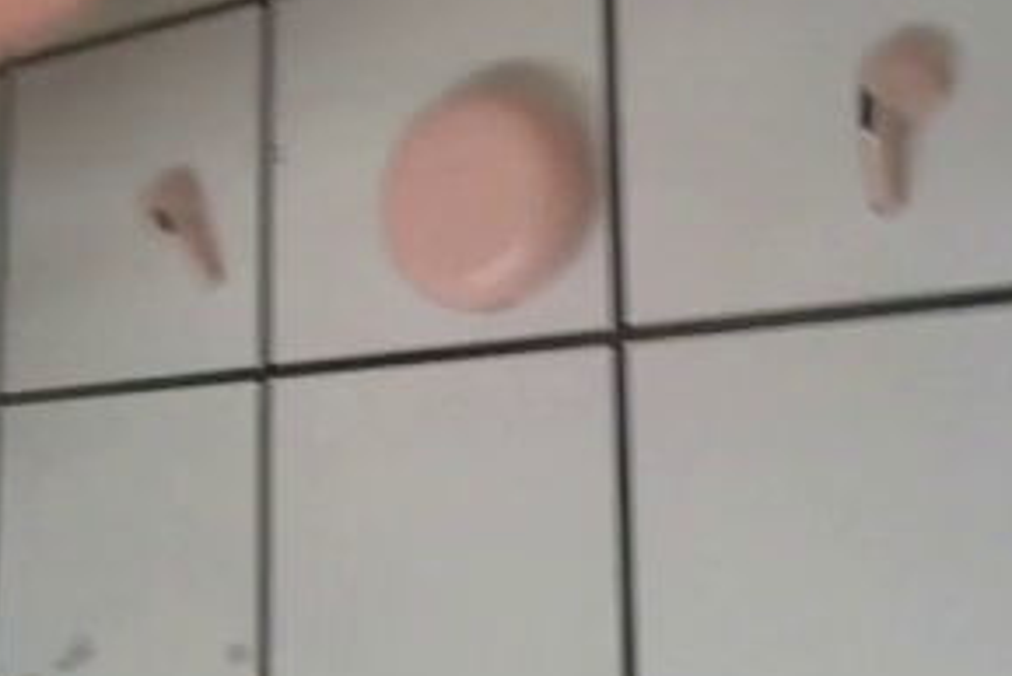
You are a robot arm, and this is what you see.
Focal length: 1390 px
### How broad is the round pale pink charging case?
approx. 2.1 inches

